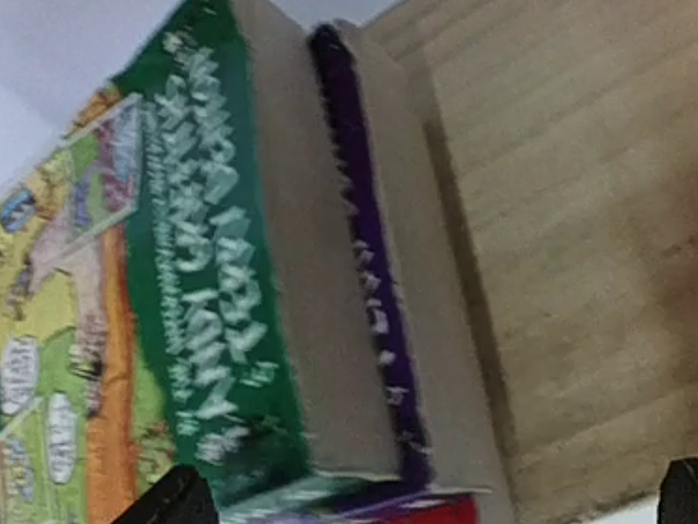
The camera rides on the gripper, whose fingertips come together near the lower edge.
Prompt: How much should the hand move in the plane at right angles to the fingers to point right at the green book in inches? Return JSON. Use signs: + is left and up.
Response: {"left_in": 2.6, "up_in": 0.0}

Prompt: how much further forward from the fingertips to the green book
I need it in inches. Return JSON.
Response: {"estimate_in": 1.9}

